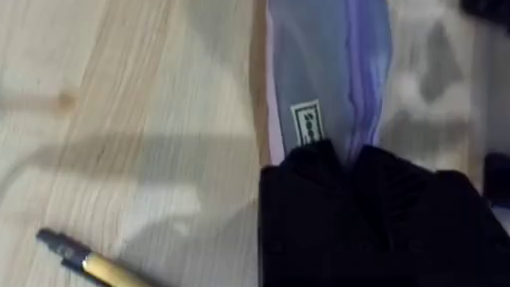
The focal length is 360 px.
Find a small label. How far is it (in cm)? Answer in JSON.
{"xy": [307, 111], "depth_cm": 17.5}
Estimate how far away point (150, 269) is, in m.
0.231
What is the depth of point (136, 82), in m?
0.250
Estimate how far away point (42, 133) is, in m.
0.231
